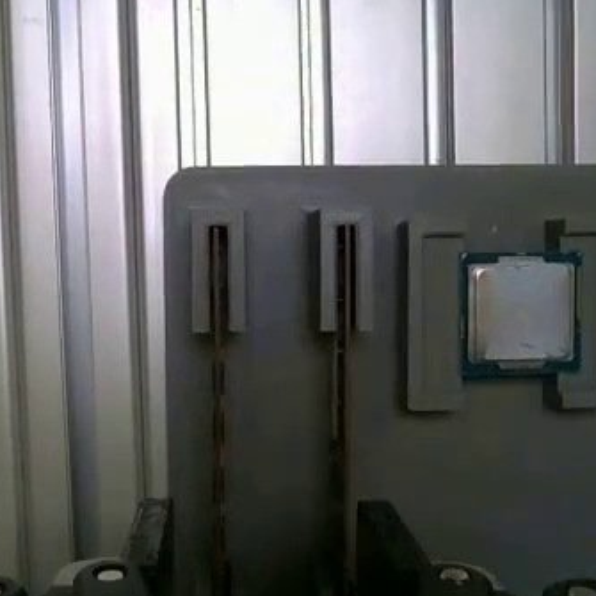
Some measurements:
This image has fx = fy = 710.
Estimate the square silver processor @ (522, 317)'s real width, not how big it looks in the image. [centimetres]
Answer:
Around 3.3 centimetres, I'd say.
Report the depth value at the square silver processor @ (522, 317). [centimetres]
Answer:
Roughly 20.8 centimetres.
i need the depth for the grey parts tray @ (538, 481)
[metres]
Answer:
Somewhere near 0.223 metres.
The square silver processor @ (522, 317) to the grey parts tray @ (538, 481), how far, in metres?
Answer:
Around 0.056 metres, point to point.
